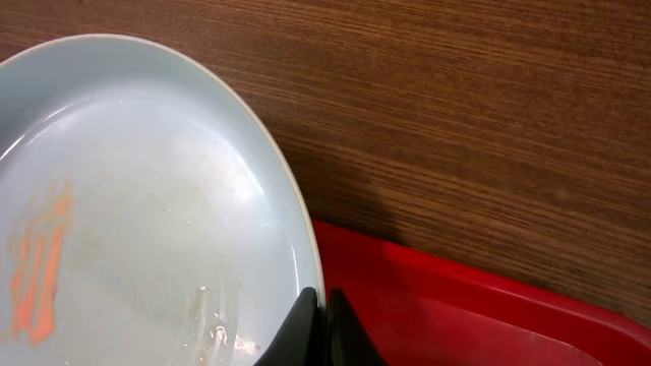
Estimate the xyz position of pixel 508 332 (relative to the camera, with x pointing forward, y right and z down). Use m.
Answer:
(0.117, 0.067, 0.054)

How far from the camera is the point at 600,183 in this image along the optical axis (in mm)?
127

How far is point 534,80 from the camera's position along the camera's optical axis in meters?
0.14

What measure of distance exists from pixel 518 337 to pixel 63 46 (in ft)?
0.63

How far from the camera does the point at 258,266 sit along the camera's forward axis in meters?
0.11

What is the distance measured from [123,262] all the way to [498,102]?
6.38 inches

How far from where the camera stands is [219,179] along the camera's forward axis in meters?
0.12

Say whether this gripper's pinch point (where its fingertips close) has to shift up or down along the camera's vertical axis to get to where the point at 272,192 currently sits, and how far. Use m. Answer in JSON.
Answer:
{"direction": "up", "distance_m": 0.031}

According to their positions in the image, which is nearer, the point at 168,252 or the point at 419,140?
the point at 168,252

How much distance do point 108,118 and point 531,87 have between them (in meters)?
0.17

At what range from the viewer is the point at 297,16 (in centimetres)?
16.1

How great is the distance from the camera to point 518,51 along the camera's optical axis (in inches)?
5.61

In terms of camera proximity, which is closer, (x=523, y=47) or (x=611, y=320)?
(x=611, y=320)

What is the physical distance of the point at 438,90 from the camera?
0.470ft

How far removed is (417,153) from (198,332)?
0.352 feet

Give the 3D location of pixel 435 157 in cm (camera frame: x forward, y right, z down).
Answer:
(13.7, 4.7, -1.0)

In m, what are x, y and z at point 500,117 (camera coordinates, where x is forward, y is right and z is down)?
(0.137, 0.075, -0.027)

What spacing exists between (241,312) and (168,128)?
0.235ft

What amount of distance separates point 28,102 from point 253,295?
0.390 feet

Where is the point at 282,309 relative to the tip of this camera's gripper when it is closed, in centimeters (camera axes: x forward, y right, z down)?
(1.2, -1.3, 0.7)

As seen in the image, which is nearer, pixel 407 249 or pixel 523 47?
pixel 407 249

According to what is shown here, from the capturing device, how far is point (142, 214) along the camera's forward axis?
0.12 m

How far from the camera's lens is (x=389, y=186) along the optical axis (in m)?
0.14

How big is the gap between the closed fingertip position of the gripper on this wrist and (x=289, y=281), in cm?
1.6

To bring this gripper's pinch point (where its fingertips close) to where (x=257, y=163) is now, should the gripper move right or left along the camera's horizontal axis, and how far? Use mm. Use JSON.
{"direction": "left", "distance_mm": 22}
